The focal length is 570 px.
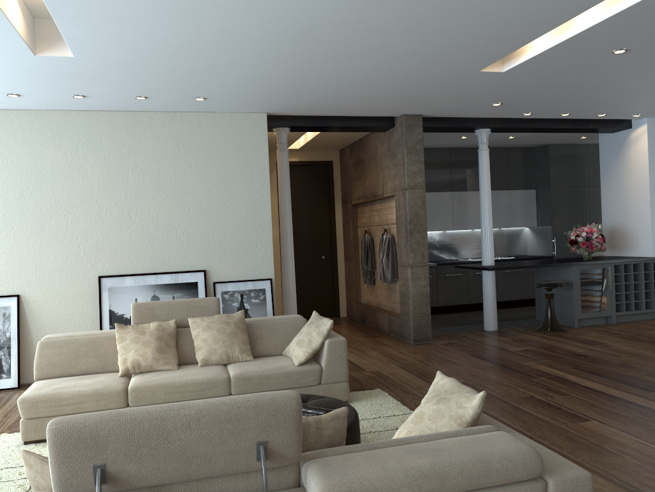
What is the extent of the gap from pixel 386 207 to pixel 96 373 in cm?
483

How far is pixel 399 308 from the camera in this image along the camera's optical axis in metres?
8.07

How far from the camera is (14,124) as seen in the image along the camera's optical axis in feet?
20.2

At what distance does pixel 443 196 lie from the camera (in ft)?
34.3

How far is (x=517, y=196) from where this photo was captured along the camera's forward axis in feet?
35.6

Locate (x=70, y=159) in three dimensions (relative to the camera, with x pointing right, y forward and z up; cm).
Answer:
(-286, 631, 96)

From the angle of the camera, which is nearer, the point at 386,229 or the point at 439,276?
the point at 386,229

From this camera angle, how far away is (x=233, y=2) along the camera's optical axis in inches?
144

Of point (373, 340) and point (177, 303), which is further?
point (373, 340)

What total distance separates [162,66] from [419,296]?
4260 millimetres

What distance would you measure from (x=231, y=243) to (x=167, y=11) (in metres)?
3.39

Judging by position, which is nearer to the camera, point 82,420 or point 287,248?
point 82,420

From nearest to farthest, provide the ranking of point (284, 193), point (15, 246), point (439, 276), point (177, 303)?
1. point (177, 303)
2. point (15, 246)
3. point (284, 193)
4. point (439, 276)

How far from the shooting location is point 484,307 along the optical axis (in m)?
8.21

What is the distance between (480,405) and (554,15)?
310 cm

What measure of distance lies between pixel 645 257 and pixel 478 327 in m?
2.62

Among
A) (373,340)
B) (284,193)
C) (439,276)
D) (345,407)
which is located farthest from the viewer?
(439,276)

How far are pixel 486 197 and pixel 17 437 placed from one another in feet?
20.9

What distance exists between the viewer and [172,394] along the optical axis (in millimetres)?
4465

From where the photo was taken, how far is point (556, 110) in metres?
7.56

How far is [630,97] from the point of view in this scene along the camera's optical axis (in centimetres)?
698

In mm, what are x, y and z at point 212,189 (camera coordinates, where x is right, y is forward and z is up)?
(-1367, 6717, 663)

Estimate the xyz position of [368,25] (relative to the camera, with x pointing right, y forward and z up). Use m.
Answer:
(0.30, 4.18, 1.62)
